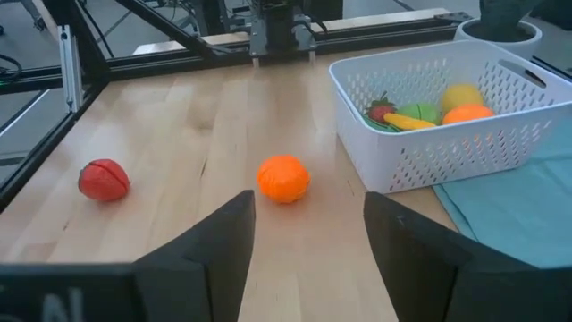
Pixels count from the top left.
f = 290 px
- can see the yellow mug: NO
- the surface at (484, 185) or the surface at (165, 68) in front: the surface at (484, 185)
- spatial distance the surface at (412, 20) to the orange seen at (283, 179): 52.0 centimeters
